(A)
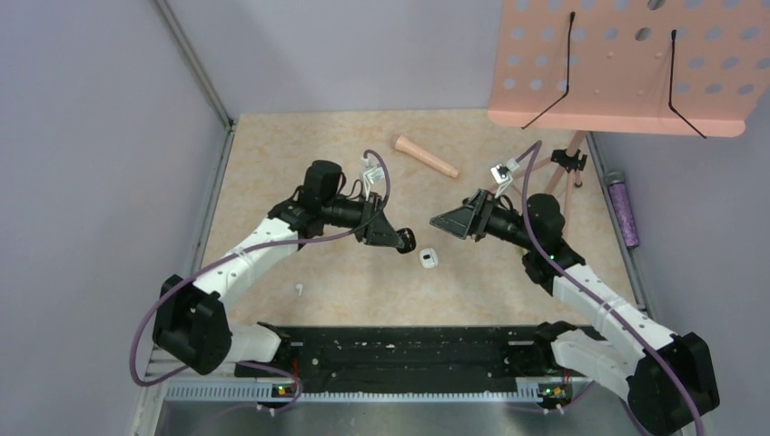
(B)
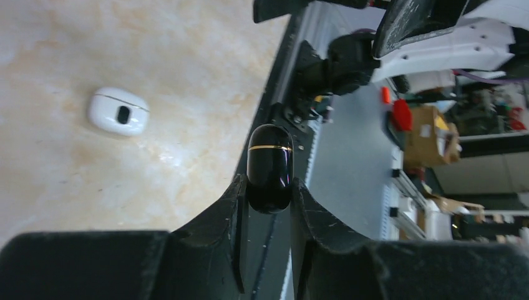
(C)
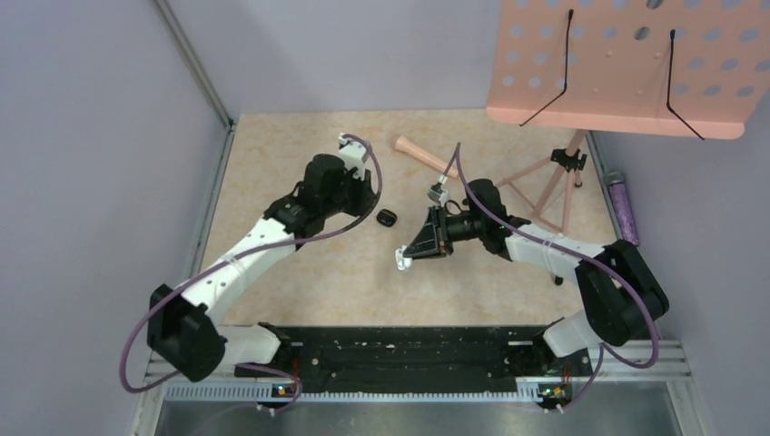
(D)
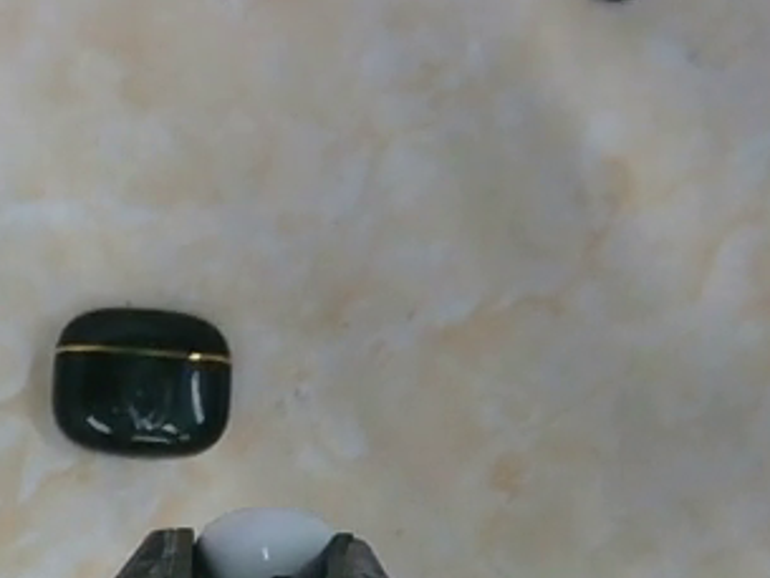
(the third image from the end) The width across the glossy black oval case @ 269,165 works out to 21 millimeters.
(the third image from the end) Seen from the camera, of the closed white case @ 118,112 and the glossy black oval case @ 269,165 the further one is the closed white case.
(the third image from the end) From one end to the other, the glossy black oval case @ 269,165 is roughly 42 millimeters.
